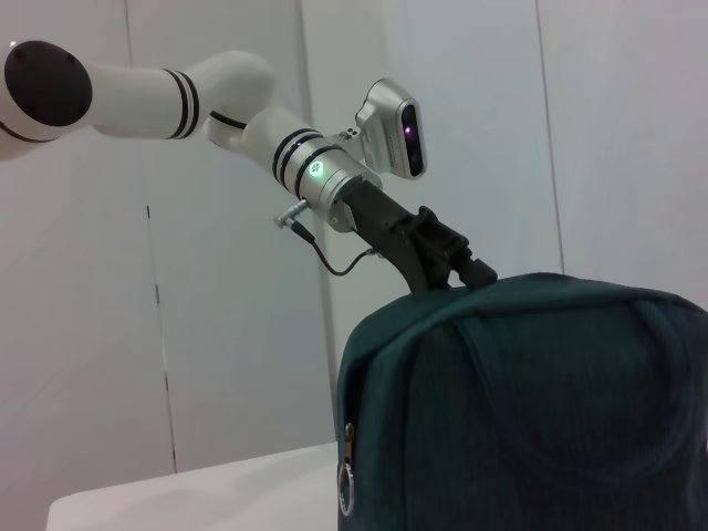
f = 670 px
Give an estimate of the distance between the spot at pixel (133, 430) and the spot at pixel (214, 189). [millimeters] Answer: Best guess: 522 millimeters.
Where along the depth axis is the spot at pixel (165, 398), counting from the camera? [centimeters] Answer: The camera is 139.4 centimeters from the spot at pixel (165, 398).
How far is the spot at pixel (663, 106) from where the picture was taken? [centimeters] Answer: Close to 62.0 centimeters.
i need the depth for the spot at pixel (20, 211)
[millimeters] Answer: It's about 1309 millimeters away.
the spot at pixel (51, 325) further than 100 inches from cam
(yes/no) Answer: No.
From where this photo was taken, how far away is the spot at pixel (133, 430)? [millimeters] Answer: The camera is 1383 millimeters from the spot at pixel (133, 430).
